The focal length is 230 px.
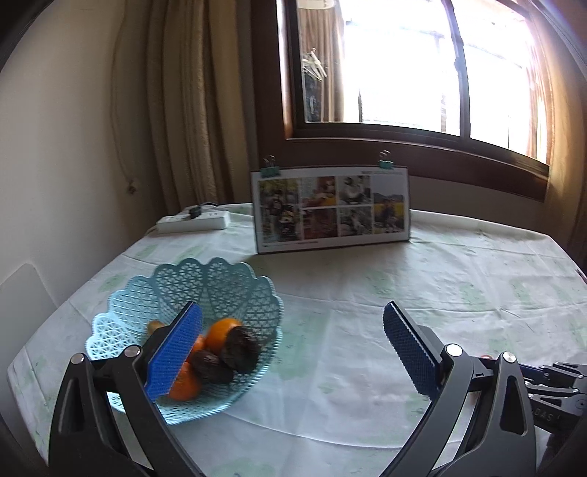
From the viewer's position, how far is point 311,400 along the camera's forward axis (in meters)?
0.16

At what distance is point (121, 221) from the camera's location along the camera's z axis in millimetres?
638

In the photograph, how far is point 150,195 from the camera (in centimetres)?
74.9

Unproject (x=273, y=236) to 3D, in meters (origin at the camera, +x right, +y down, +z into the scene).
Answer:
(-0.030, -0.006, 0.385)

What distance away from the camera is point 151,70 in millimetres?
539

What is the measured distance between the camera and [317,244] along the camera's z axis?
39.1 cm

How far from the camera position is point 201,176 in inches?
28.59

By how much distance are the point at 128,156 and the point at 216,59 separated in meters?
0.46

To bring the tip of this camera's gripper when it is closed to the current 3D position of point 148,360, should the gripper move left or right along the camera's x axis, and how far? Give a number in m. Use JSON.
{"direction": "left", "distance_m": 0.050}

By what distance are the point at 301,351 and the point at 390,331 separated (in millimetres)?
143

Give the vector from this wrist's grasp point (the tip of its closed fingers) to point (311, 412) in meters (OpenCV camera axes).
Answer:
(0.017, 0.112, 0.020)

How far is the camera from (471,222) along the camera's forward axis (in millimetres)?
415

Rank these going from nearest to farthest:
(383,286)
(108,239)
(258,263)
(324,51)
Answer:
1. (383,286)
2. (258,263)
3. (108,239)
4. (324,51)

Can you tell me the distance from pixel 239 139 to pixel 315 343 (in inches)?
28.02

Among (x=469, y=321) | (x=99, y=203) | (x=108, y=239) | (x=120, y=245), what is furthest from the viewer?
(x=120, y=245)

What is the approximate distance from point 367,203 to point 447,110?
76.2 cm

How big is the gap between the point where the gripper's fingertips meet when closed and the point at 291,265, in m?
0.23

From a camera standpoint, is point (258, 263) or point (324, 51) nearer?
point (258, 263)

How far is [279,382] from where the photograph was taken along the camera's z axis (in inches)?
7.09

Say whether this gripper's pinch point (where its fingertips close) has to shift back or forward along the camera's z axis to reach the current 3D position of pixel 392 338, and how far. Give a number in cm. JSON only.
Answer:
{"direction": "back", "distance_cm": 3.8}

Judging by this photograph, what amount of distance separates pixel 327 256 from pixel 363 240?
78 millimetres

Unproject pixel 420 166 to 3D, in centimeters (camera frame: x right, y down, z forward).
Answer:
(44.7, -25.9, 66.1)

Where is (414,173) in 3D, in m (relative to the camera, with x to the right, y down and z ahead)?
(0.428, -0.234, 0.678)

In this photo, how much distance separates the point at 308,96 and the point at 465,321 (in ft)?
3.06

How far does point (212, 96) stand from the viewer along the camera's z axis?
0.63 metres

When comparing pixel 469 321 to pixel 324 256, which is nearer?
pixel 469 321

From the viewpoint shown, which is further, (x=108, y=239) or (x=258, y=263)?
(x=108, y=239)
